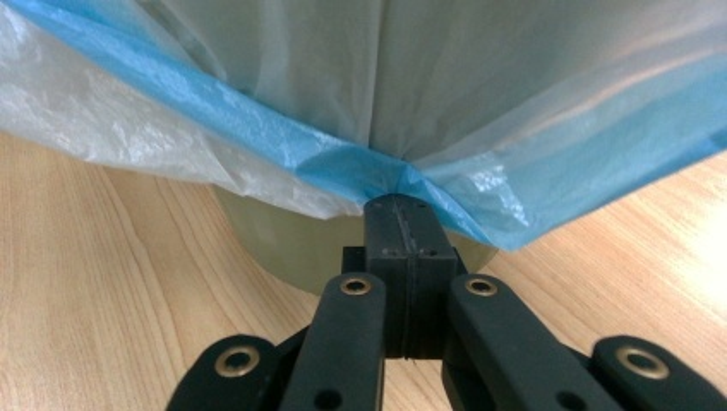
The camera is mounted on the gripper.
> Tell me the distance between the camera and the bin at 311,249. Give it in cm. Answer in JSON.
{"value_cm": 14.1}
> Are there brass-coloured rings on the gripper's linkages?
Yes, there are brass-coloured rings at the joints.
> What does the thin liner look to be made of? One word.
Plastic
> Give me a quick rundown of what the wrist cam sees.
A black gripper is closed on the edge of a thin plastic liner, part blue and part whitish. The liner hangs over an olive-green container standing on a light wood-grain surface.
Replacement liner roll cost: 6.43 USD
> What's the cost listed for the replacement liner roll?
6.43 USD
> Determine the distance from the bin at 311,249 to the point at 407,175. Give it in cm. Answer in JSON.
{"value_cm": 5.3}
